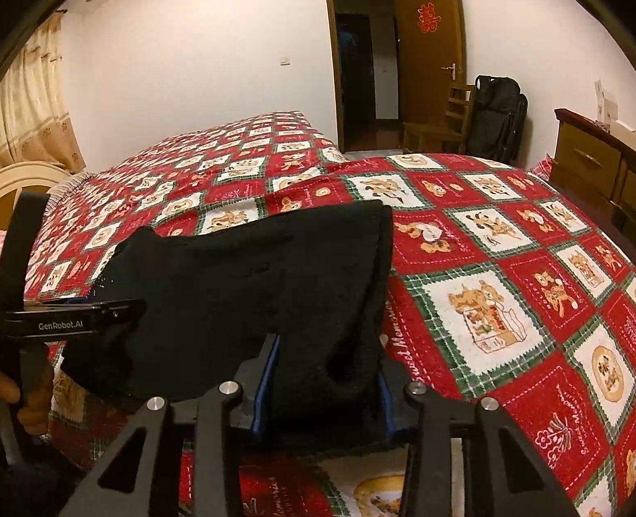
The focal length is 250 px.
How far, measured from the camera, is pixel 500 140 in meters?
1.125

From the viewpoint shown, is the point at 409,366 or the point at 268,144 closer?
the point at 409,366

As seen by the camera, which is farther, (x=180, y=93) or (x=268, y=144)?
(x=180, y=93)

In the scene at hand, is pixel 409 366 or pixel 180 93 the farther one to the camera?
pixel 180 93

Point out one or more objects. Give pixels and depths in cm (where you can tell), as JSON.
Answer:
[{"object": "wooden dresser", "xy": [595, 165]}, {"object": "wooden chair", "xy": [452, 120], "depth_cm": 157.8}, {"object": "open door", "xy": [428, 55]}, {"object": "black bag", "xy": [497, 116], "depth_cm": 110.7}, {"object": "bedspread", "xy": [501, 280], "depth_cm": 15.9}, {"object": "pants", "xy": [256, 280], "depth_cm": 16.7}]

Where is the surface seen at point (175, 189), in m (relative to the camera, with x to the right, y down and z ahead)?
(-0.284, -0.141, 0.431)

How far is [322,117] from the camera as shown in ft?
7.125

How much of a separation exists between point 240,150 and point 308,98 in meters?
1.913

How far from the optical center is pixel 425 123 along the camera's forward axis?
6.494ft

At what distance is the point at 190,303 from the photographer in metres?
0.162

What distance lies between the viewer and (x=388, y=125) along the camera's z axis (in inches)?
141.61

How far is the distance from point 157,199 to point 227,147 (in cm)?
32.5

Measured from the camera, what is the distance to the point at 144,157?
1023 millimetres

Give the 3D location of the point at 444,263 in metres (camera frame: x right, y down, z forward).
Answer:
(0.099, 0.003, 0.180)

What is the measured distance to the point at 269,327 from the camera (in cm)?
13.7

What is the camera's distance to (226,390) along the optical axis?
0.069 m

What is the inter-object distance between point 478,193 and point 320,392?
12.90 inches

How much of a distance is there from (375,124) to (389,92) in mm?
666
